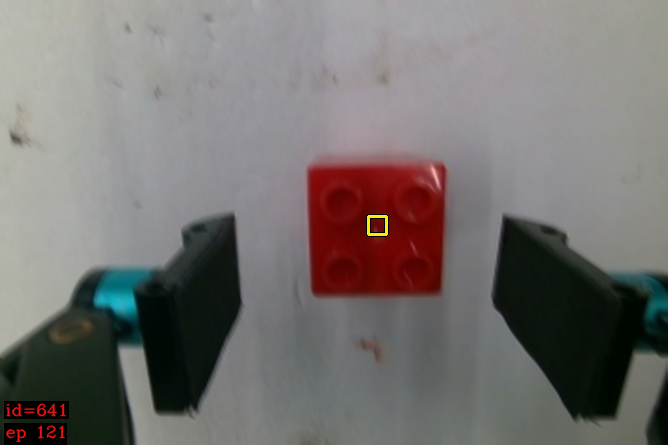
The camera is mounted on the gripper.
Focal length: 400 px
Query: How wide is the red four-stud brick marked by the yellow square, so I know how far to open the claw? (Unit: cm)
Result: Roughly 3.1 cm
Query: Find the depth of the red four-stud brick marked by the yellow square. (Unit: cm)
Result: Roughly 9.3 cm
